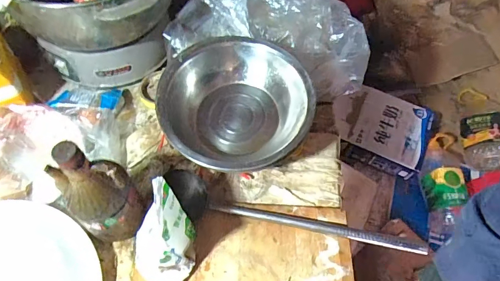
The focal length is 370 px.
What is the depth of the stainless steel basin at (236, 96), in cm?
61.0
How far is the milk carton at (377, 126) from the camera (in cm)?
140.6
